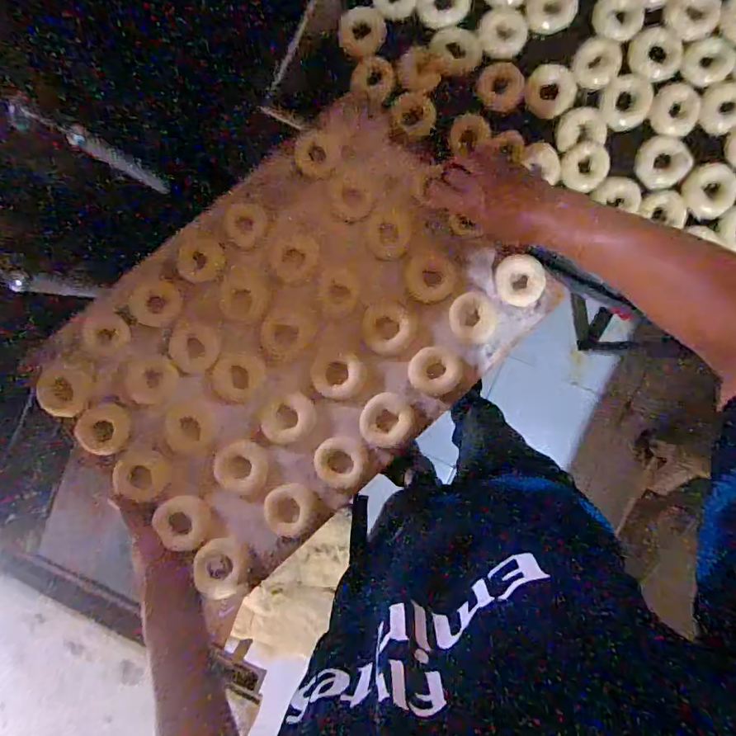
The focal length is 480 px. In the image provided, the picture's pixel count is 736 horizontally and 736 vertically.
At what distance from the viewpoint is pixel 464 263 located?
63.0 cm

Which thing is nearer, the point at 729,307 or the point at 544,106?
the point at 729,307

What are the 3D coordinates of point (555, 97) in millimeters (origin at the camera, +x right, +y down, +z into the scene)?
(284, -408, 720)

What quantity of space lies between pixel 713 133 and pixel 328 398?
0.68 metres

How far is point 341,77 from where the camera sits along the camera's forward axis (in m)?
0.72

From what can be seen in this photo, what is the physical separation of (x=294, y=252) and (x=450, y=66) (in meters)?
0.38

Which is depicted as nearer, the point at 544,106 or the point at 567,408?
the point at 567,408

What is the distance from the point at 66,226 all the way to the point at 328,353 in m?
0.37

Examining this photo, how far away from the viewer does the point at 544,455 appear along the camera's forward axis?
1.845ft

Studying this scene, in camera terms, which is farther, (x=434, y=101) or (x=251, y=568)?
(x=434, y=101)

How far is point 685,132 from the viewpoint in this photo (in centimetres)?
69.9

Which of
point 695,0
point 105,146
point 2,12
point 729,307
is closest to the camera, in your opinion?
point 729,307

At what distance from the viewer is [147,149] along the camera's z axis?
64.2cm

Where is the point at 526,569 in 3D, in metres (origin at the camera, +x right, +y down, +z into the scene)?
(0.114, 0.145, 0.343)

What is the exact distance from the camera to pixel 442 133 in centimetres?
73.8

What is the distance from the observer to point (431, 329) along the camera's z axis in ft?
2.03

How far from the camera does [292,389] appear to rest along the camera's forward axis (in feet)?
2.02

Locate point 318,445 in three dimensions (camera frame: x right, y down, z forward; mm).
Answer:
(-63, 99, 604)

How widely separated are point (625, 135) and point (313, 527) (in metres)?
0.72

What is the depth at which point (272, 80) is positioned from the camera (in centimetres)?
69.0

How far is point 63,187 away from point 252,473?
1.412 feet

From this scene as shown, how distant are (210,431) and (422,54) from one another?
0.64 m

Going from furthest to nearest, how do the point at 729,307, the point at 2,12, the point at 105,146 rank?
1. the point at 105,146
2. the point at 2,12
3. the point at 729,307
